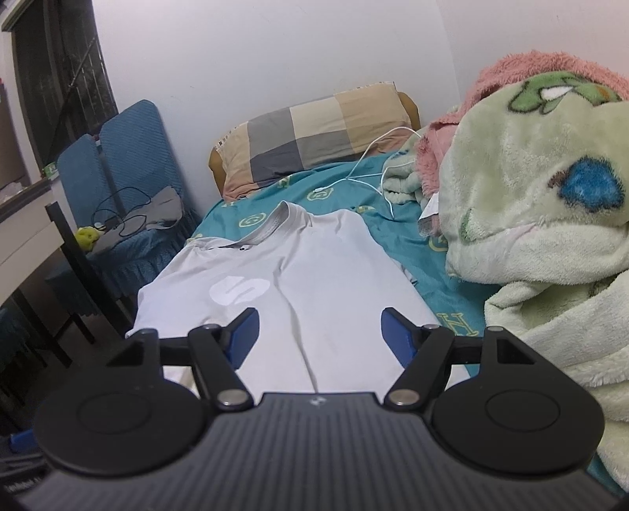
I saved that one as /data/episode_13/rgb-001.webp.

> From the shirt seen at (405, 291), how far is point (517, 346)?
28.1 cm
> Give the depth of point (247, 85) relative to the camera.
107.2 cm
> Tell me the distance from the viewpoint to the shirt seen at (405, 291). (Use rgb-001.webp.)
34.7 cm
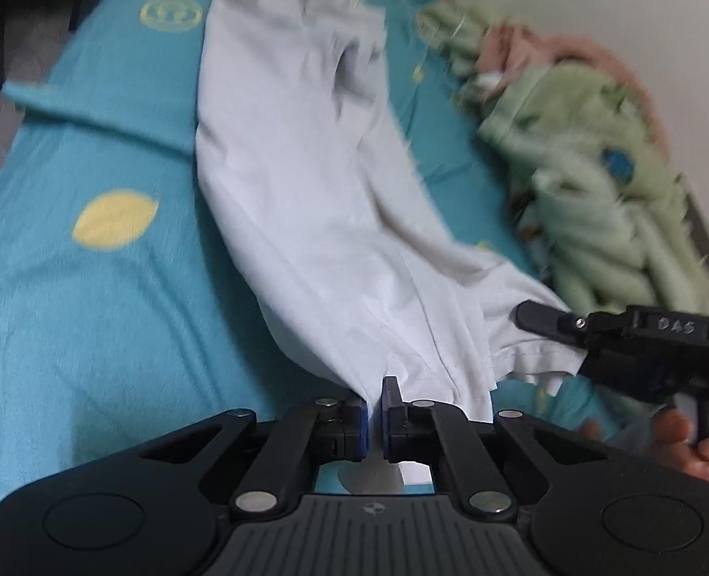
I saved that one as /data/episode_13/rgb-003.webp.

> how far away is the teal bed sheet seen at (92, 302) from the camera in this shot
20.6 cm
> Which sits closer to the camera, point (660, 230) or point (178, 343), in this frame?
point (178, 343)
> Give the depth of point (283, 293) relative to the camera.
19.5 cm
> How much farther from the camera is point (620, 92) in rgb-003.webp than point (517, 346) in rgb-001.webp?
45.6 cm
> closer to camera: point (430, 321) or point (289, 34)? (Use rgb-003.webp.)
point (430, 321)
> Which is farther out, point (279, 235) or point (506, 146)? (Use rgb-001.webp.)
point (279, 235)
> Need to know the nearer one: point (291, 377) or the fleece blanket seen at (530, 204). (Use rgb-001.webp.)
the fleece blanket seen at (530, 204)
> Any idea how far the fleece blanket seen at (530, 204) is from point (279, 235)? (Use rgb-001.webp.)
45.3 cm
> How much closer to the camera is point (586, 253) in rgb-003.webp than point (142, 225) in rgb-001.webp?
47.7 cm
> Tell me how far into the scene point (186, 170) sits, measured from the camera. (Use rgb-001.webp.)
125.8 cm
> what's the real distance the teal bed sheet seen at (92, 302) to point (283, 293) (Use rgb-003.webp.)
12.6 cm
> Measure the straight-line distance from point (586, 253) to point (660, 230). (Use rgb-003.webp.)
13.4 cm
